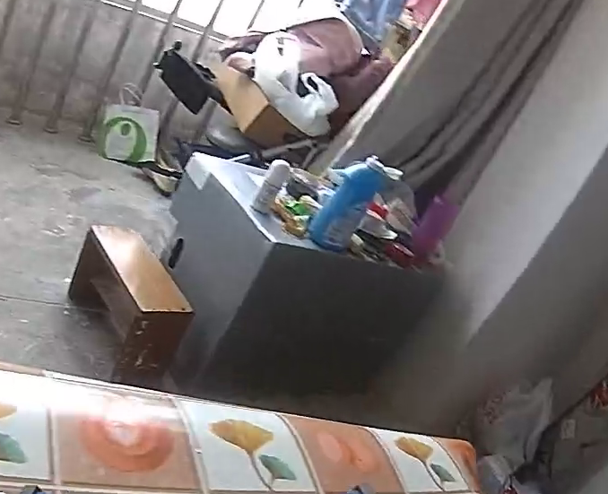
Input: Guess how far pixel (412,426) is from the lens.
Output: About 4.7 feet.
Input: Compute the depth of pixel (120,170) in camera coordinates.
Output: 6.5 feet or so.
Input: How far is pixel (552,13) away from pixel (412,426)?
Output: The distance is about 3.9 feet.
